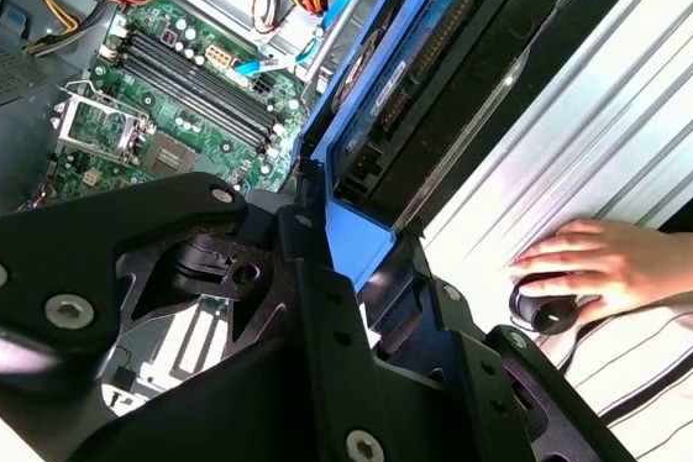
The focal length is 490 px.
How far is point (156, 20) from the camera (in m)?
0.380
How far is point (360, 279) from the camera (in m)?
0.151
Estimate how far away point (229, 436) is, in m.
0.065
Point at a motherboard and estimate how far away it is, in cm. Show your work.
Location: (166, 106)
Endpoints: (69, 99), (301, 90)
Span in the image = sqrt((301 - 69)**2 + (99 - 90)**2) = 232 px
True span ~ 18.7 cm
Depth = focal length * true span / span in the image = 490 * 18.7 / 232 = 39.5 cm
